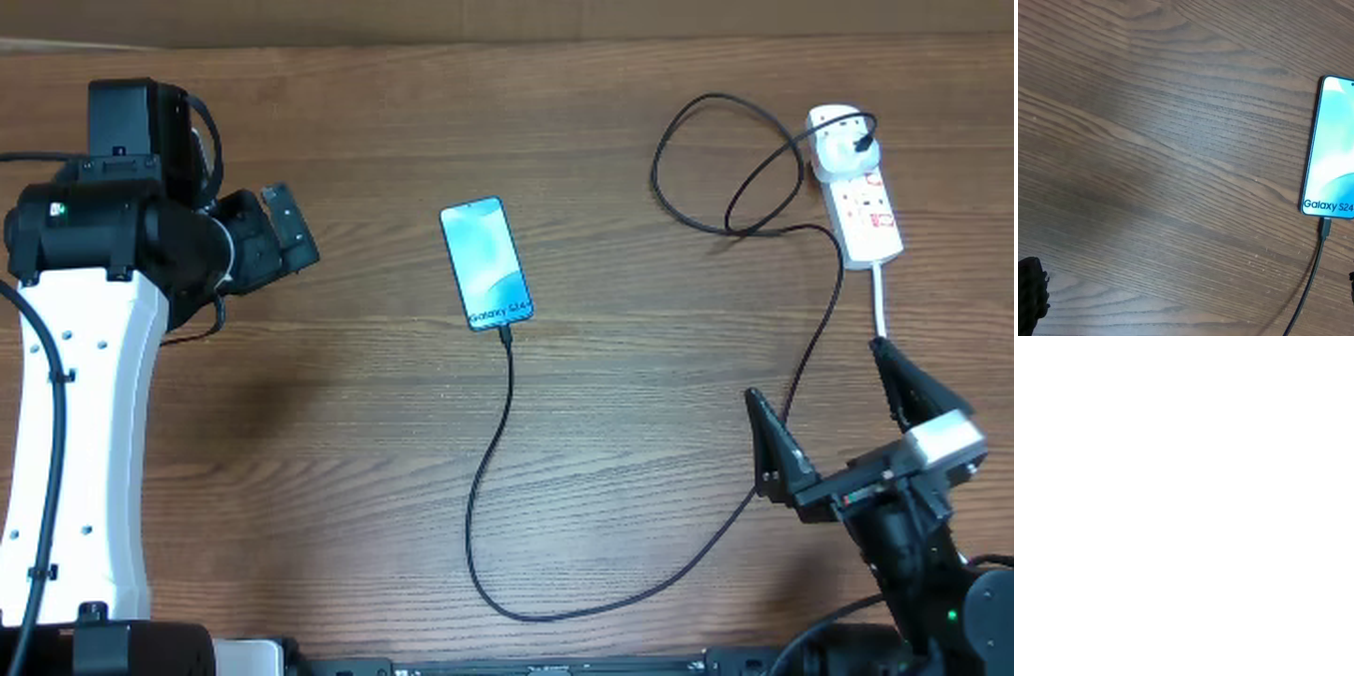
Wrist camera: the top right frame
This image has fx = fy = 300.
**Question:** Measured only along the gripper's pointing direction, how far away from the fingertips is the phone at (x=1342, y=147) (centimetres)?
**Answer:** I'd say 24.8 centimetres.

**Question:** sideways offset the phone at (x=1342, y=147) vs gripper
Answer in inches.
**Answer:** It's 6.7 inches to the right.

